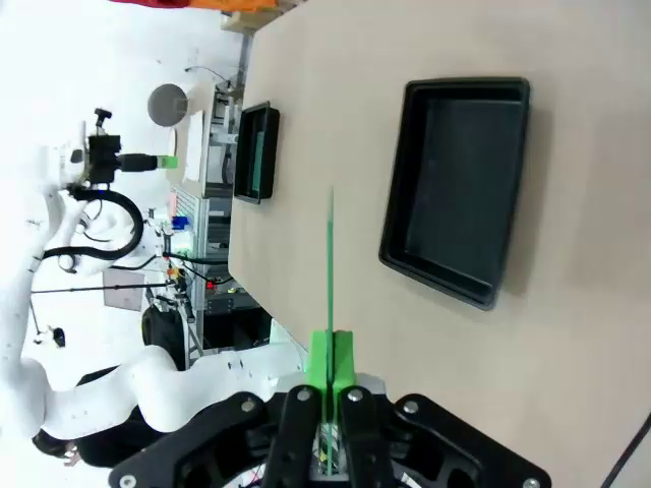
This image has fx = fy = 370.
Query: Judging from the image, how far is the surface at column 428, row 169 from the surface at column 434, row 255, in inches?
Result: 3.5
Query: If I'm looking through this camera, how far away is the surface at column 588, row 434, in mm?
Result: 209
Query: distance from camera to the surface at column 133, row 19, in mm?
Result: 2395
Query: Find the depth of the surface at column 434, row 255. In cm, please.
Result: 35.2
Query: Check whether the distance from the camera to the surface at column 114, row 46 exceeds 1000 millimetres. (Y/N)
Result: Y
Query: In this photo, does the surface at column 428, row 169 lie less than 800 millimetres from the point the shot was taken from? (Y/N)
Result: Y
